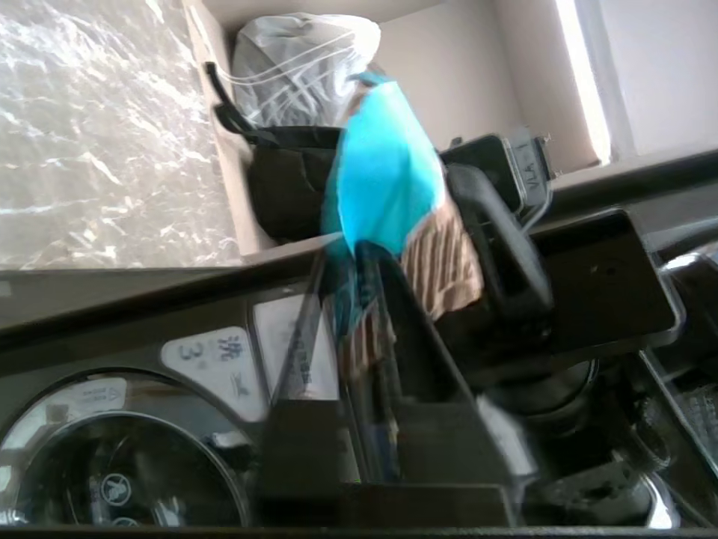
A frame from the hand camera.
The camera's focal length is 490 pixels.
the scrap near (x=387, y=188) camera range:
11cm
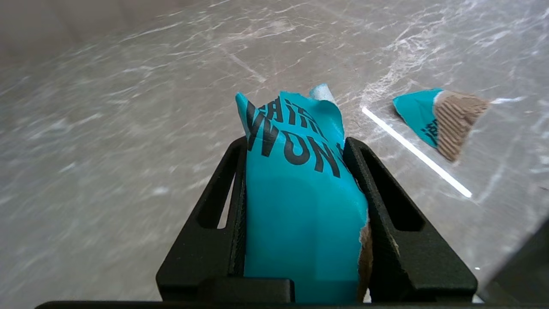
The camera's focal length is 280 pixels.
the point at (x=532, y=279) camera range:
20cm
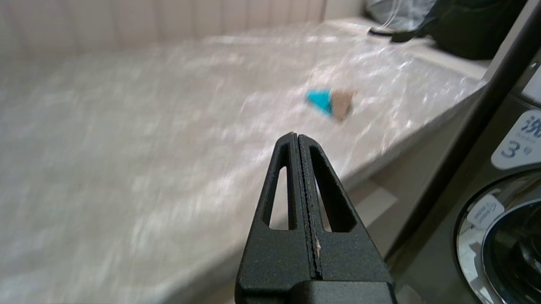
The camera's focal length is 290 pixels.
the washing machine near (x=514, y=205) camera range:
66cm
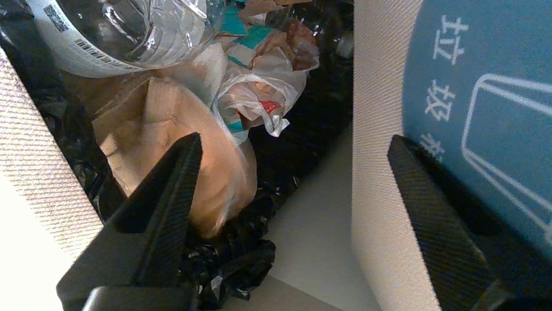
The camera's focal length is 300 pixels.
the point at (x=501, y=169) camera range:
8cm
